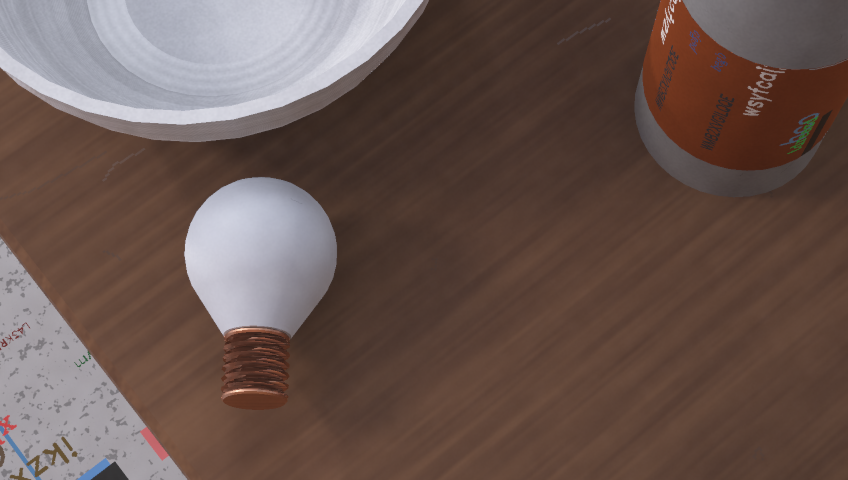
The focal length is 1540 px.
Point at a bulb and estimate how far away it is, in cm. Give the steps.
Position in the image: (259, 279)
Endpoints: (186, 267), (310, 312)
Size in pixels = √((310 - 186)² + (312 - 267)²) = 132 px
True size ≈ 2.7 cm
Depth = focal length × true size / size in pixels = 1540 × 2.7 / 132 = 31.5 cm
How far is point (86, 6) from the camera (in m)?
0.359
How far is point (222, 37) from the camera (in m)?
0.358
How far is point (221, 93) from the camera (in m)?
0.351
